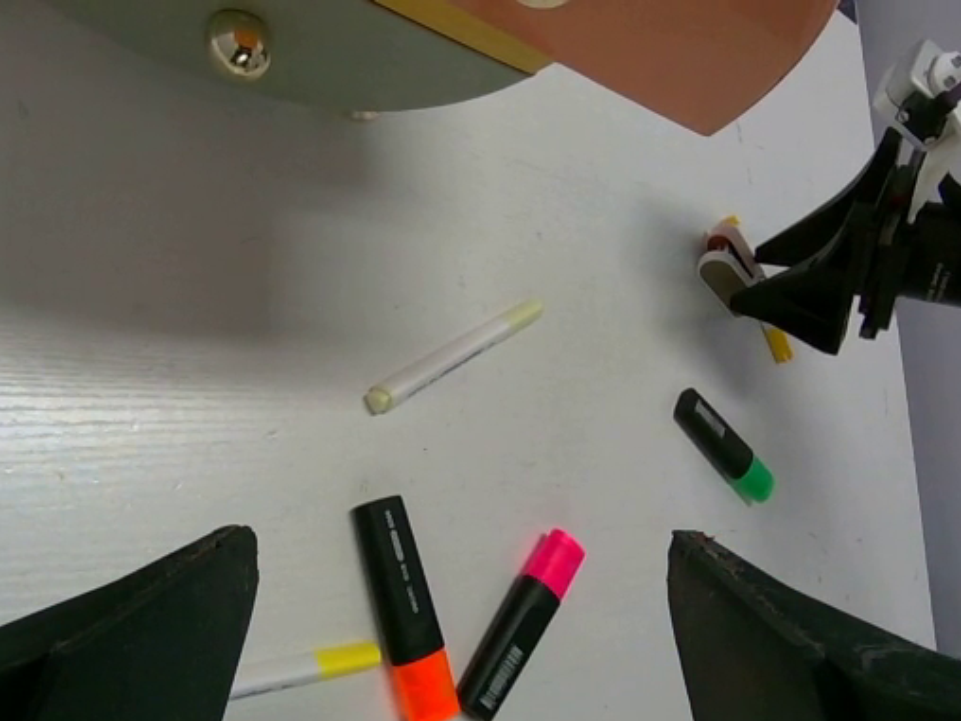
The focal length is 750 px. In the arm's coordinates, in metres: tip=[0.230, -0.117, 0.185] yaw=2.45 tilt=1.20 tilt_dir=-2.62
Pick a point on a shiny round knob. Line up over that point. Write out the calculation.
Shiny round knob: pixel (237, 36)
Going straight down, the gripper lands at: (164, 565)
Offset right in the picture ≈ -0.014 m (measured in the arm's xy plane; from this camera angle, the point appears right of the landing spot)
Offset up in the picture ≈ 0.174 m
Picture right, in the arm's axes = (cos(yaw), sin(yaw)) = (cos(2.45), sin(2.45)) = (-0.770, 0.638)
Picture up, in the arm's axes = (-sin(yaw), cos(yaw)) = (-0.638, -0.770)
Move = offset right × picture right + offset up × picture up = -0.014 × (-0.770, 0.638) + 0.174 × (-0.638, -0.770) = (-0.100, -0.143) m
Goal = tip + move = (0.230, -0.117) + (-0.100, -0.143) = (0.130, -0.260) m
Length of the move = √((-0.100)² + (-0.143)²) = 0.174 m
Lined up to begin with (within 0.02 m)? 0.174 ≥ 0.02, so no
